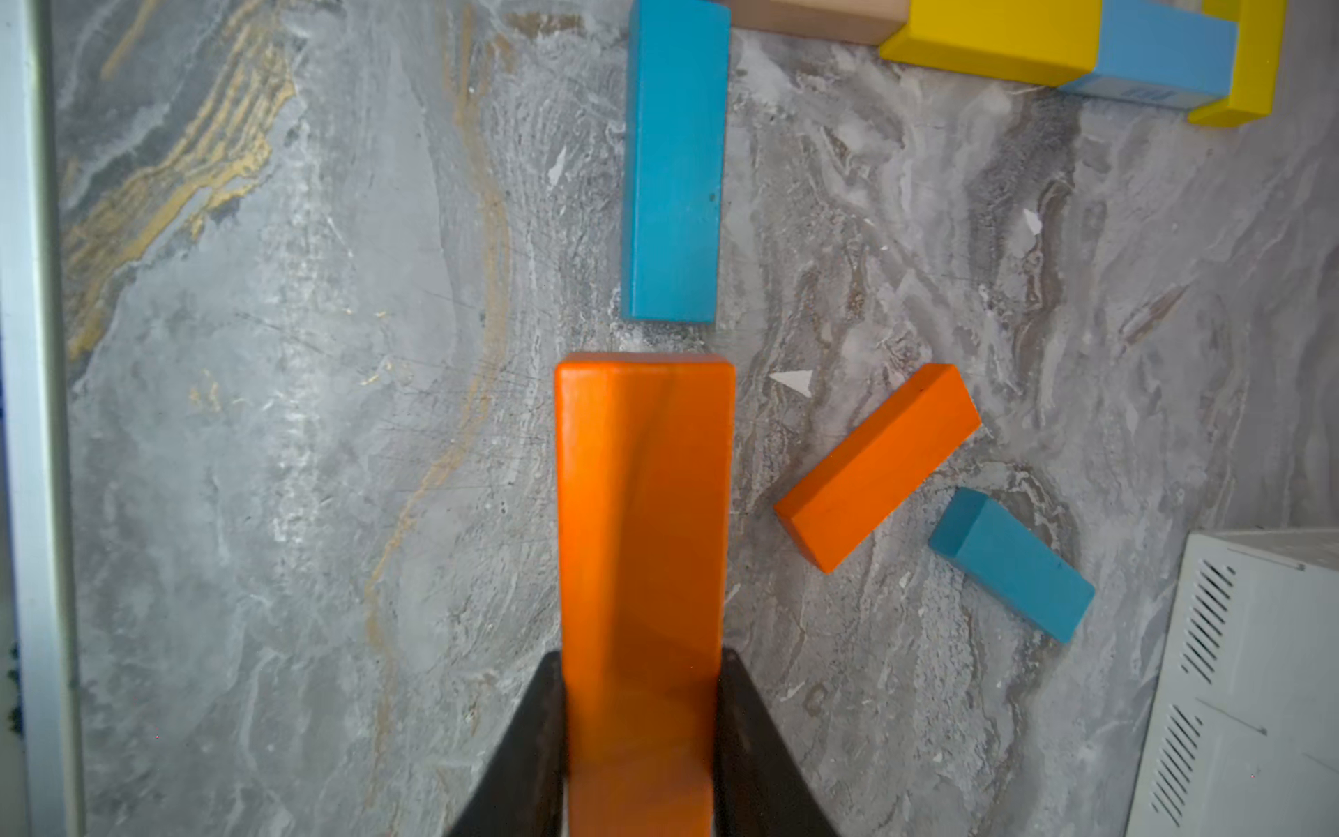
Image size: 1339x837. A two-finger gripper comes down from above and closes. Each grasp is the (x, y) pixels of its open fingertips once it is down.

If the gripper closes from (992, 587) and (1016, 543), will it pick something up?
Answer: No

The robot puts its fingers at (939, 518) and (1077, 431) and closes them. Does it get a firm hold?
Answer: No

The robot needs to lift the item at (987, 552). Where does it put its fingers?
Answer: [[976, 617], [1032, 514]]

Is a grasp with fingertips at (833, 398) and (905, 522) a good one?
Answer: Yes

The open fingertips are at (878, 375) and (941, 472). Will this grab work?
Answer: Yes

